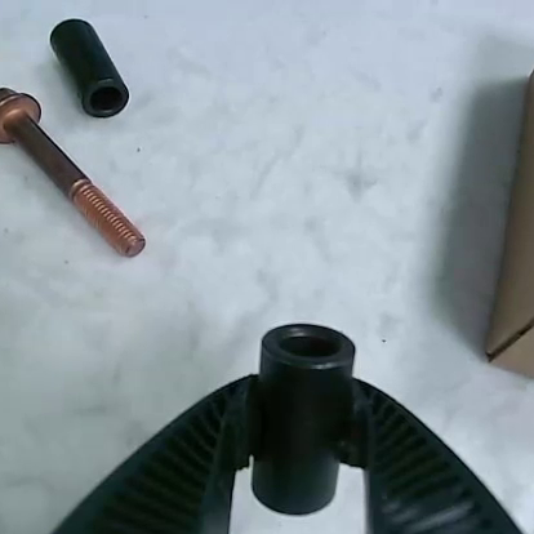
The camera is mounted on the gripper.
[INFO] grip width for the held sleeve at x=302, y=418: 1.0 in
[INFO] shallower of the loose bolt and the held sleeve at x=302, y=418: The held sleeve
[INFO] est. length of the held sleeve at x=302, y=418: 1.6 in
